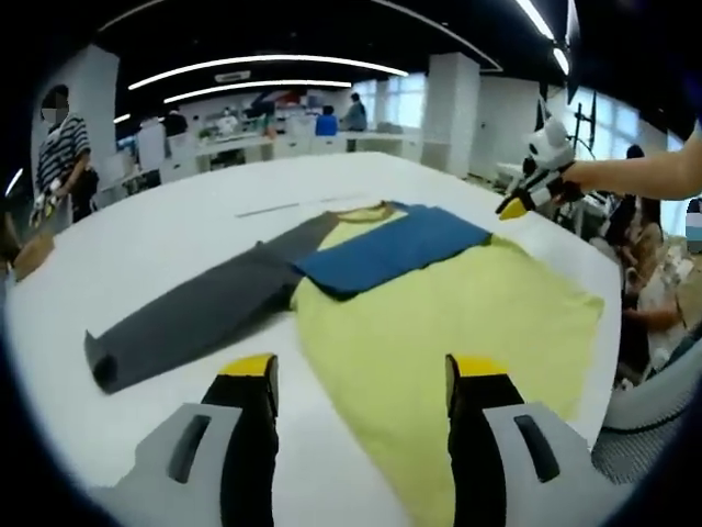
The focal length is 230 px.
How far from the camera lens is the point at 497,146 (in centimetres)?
352.0

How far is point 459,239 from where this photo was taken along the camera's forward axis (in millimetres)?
329

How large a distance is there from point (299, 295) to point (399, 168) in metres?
0.69

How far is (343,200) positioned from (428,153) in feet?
13.22

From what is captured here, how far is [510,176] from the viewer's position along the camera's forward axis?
5.889 feet

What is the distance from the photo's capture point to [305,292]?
234 millimetres

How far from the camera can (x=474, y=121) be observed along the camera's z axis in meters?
3.38

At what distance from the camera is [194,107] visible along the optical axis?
3543 millimetres

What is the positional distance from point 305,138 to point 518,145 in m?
3.71

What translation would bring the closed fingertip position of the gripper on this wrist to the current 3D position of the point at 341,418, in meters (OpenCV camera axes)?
(-0.010, 0.056, 0.006)

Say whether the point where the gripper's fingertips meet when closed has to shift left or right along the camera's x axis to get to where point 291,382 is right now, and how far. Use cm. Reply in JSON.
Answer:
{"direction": "left", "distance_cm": 4.9}

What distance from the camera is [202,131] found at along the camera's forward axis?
370.6cm

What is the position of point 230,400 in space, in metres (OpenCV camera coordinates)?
(-0.047, 0.051, 0.064)

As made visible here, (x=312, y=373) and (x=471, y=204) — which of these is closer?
(x=312, y=373)

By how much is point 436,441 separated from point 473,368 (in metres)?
0.07

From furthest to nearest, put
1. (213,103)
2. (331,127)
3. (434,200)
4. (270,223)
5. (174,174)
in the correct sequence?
(213,103), (331,127), (174,174), (434,200), (270,223)

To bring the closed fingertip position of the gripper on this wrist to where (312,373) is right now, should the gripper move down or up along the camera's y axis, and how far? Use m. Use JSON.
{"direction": "down", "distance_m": 0.036}

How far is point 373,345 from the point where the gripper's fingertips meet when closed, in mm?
63

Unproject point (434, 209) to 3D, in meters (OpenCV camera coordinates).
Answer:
(0.144, -0.098, 0.431)

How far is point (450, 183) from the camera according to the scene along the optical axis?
0.66 metres

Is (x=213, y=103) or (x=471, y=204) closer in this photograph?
(x=471, y=204)

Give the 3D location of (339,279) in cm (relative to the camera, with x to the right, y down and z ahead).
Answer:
(-2.3, 2.1, 24.8)

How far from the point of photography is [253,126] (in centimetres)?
422.8

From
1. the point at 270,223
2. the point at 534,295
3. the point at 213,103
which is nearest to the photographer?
the point at 534,295

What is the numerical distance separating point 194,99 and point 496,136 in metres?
6.68

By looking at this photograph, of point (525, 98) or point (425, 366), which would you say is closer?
point (425, 366)

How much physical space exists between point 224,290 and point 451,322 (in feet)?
0.80
